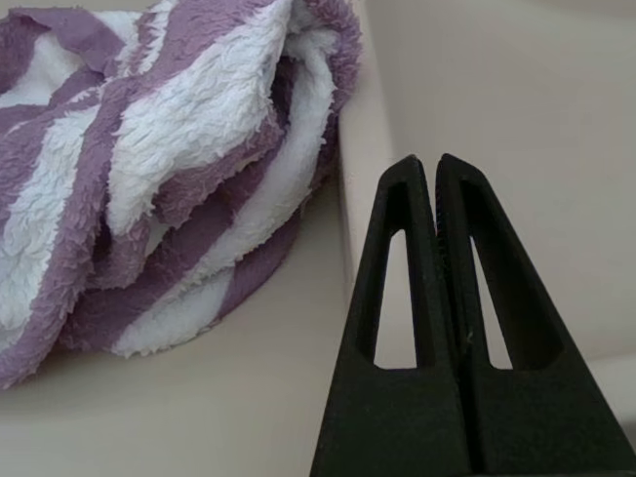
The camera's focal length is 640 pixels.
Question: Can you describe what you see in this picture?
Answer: A crumpled purple and white striped towel lies on a smooth, pale cream surface beside a raised edge, with my black gripper fingers pointing in from the lower right.

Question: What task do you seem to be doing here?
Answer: I may be about to pick up or move a striped cloth, though I'm not holding it yet.

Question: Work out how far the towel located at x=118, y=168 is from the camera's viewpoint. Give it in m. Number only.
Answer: 0.159

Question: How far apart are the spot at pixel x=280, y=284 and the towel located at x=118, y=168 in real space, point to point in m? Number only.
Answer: 0.089

